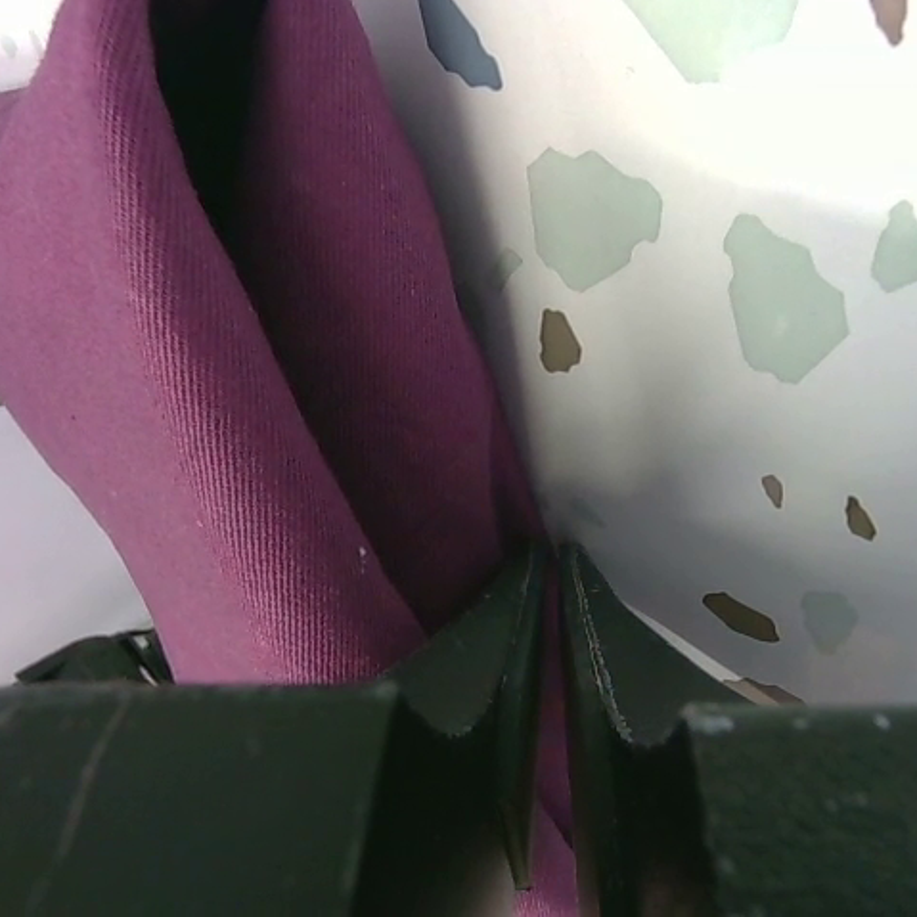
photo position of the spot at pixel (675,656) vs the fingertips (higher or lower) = lower
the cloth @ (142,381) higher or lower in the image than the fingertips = higher
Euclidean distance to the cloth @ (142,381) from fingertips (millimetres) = 82
